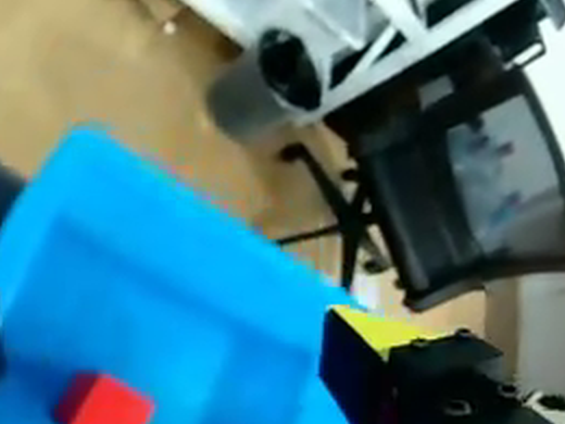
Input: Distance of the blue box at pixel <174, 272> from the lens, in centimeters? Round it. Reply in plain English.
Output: Relative to the camera, the blue box at pixel <174, 272> sits at a depth of 23 centimeters.
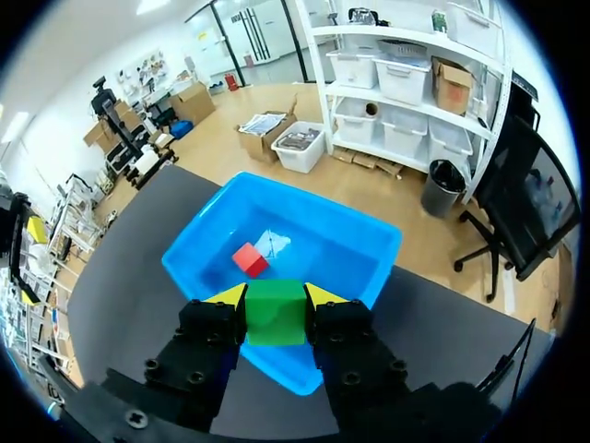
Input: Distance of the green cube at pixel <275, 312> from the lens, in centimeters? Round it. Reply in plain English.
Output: Relative to the camera, the green cube at pixel <275, 312> sits at a depth of 9 centimeters.
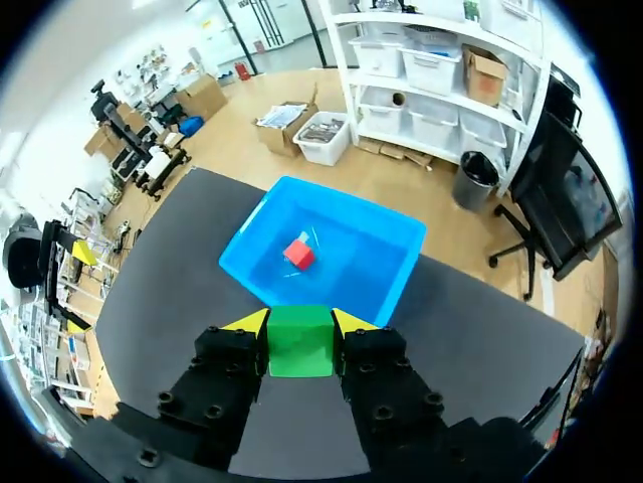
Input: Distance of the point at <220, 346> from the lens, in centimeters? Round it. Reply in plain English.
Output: Relative to the camera, the point at <220, 346> sits at a depth of 7 centimeters.
